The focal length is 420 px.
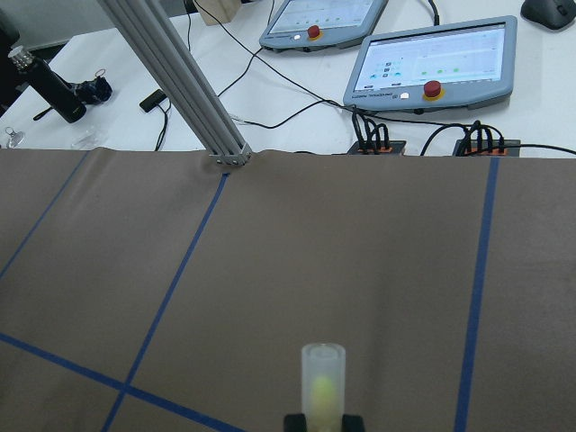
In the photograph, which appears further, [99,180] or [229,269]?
[99,180]

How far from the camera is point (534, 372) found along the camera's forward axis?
15.27 inches

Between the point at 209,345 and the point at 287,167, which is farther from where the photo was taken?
the point at 287,167

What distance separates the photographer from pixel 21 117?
1408mm

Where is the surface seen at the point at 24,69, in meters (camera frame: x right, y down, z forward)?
(-0.703, -0.387, 1.104)

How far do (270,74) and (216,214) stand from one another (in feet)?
1.654

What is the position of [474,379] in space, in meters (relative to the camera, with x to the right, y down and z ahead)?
(0.181, 0.160, 0.402)

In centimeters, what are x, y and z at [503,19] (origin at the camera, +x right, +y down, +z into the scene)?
(40.6, -36.8, 78.0)

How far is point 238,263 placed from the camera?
23.06 inches

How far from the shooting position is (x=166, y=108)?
43.20 inches

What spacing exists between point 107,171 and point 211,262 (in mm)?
378

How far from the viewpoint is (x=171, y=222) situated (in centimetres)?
68.3

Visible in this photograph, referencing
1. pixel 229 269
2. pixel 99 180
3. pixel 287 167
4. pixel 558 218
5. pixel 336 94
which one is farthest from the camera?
pixel 336 94

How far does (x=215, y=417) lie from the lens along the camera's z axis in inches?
18.65

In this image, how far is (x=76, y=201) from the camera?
0.817 m

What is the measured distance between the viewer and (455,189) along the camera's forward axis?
0.527 m

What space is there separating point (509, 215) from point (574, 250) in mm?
74

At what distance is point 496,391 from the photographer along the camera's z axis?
0.390 m

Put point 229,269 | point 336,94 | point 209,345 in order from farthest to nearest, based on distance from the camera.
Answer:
point 336,94 → point 229,269 → point 209,345

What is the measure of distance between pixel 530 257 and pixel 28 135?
141.3 centimetres

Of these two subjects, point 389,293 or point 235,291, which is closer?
point 389,293

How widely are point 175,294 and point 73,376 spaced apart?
0.179 m

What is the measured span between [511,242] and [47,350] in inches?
25.87
